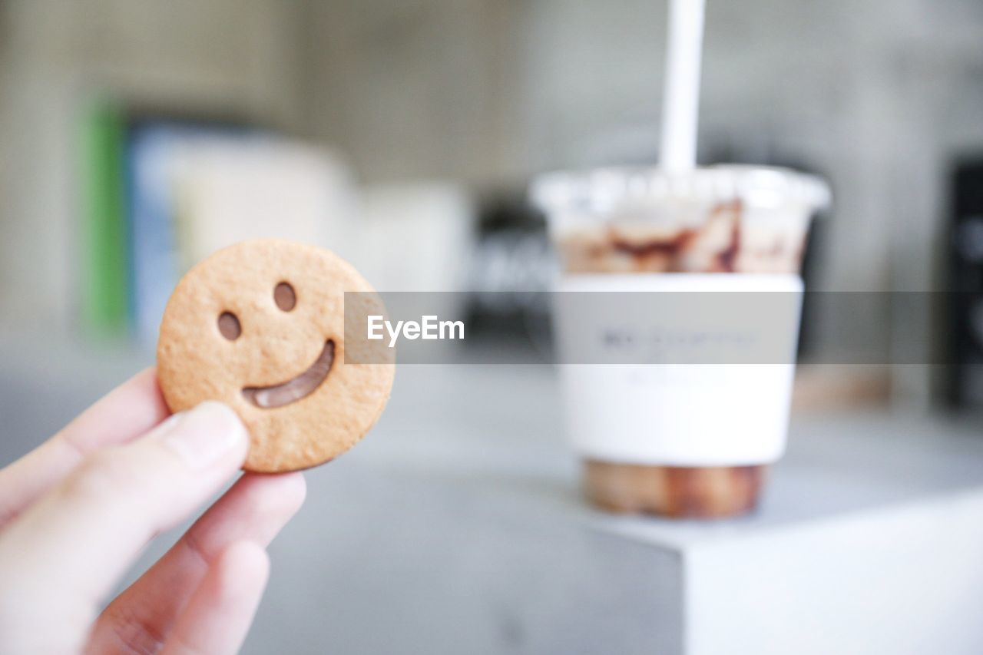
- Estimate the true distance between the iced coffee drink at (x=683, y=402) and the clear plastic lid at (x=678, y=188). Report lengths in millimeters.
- 61 mm
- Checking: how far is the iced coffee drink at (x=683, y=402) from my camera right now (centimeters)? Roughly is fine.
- 38 cm
